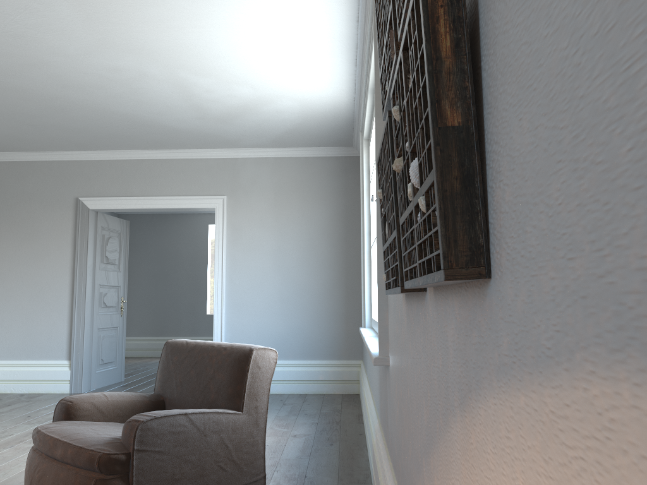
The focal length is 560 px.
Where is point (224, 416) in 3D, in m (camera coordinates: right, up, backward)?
(-0.44, -0.80, -2.51)

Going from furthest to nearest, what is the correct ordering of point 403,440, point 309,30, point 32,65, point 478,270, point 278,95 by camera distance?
point 278,95 > point 32,65 > point 309,30 > point 403,440 > point 478,270

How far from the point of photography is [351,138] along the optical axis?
602 centimetres

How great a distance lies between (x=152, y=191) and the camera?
6454 millimetres

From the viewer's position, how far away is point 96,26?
11.6 feet

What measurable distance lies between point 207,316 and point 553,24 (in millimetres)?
10228

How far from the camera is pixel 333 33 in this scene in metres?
3.64

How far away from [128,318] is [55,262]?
13.6 feet

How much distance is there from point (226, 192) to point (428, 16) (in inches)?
230

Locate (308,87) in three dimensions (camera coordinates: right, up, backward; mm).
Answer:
(-126, 1235, -4568)

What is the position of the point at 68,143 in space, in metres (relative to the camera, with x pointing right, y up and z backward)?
(-2.79, 1.05, -6.13)

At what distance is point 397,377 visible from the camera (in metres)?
1.98

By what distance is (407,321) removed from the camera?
1.63 meters

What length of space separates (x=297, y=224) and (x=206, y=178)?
119cm

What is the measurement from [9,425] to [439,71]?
508 cm

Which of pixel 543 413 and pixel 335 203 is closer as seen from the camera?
pixel 543 413

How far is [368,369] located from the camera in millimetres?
4573

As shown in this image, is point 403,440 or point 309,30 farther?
point 309,30

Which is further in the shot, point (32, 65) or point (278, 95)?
point (278, 95)

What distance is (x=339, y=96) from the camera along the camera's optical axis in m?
4.77

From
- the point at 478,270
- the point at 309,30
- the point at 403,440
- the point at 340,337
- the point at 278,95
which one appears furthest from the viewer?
the point at 340,337

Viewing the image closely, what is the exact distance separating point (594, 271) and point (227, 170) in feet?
20.5

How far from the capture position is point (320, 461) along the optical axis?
11.6ft
